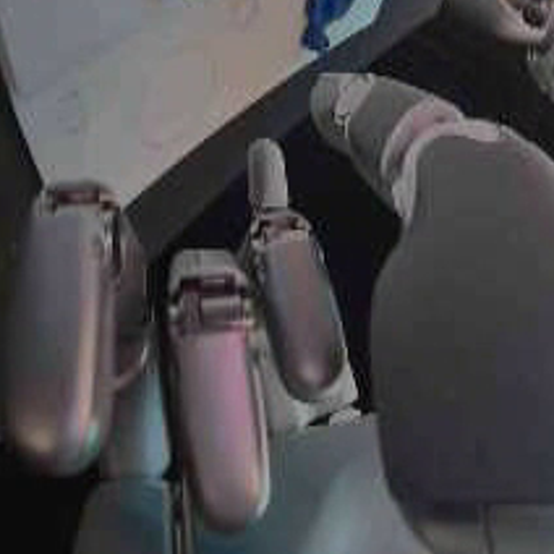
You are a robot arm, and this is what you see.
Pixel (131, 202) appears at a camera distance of 0.241 m.
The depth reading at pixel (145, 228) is 0.279 m.
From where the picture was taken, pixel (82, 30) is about 0.114 m away.
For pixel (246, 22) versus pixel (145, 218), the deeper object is pixel (145, 218).
